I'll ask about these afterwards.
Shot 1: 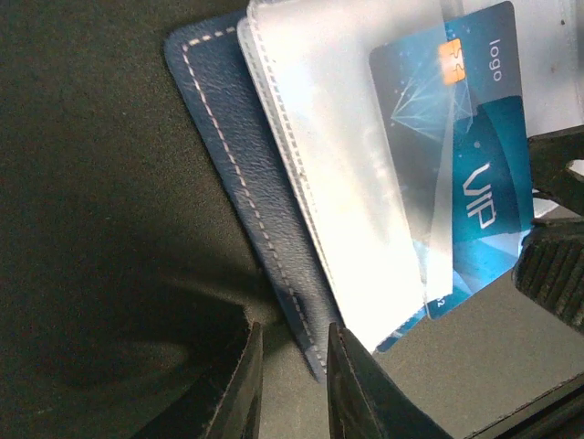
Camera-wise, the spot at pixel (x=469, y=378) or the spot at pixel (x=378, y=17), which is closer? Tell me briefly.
Closer: the spot at pixel (x=378, y=17)
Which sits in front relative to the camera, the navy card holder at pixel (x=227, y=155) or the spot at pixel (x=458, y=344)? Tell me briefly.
Should be the navy card holder at pixel (x=227, y=155).
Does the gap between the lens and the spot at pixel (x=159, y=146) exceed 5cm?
yes
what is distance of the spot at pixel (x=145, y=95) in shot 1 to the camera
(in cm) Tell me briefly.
Somewhere near 7.7cm.
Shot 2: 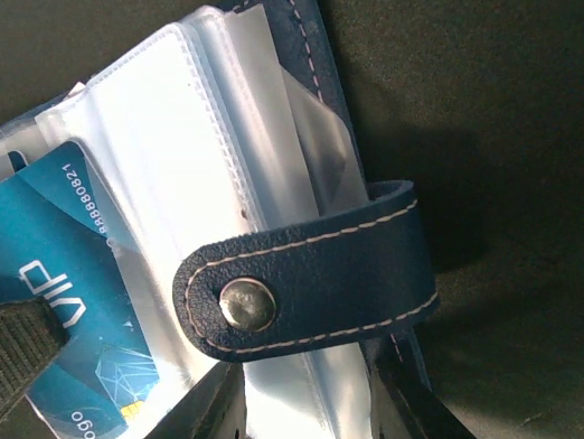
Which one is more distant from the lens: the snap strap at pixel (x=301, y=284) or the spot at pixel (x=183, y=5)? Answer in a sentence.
The spot at pixel (x=183, y=5) is deeper.
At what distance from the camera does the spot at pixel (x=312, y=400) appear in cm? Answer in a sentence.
The camera is 9.4cm from the spot at pixel (x=312, y=400).
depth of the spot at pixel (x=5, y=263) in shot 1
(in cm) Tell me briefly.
Maybe 7.0cm.
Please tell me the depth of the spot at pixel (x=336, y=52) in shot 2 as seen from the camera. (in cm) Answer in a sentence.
The camera is 7.9cm from the spot at pixel (x=336, y=52) in shot 2.
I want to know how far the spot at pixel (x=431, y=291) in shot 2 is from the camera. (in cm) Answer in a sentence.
I'd estimate 7.2cm.
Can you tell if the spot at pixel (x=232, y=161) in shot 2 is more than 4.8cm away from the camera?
yes
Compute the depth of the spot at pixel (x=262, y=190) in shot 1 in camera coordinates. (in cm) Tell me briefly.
Around 8.5cm.
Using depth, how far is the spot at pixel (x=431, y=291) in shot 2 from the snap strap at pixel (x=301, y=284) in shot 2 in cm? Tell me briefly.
About 2.2cm apart.
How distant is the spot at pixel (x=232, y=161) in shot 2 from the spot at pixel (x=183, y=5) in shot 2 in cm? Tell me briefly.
About 3.7cm, straight-line.
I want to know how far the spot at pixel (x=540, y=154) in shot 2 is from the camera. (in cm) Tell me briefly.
About 7.0cm from the camera.
